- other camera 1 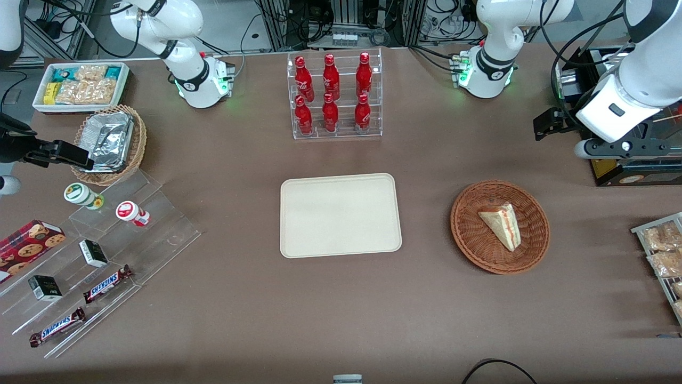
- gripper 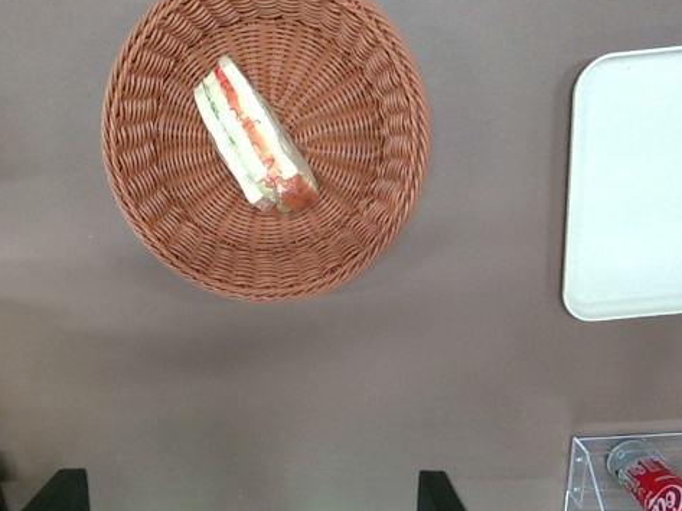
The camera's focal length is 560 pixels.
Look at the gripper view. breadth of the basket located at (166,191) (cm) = 29
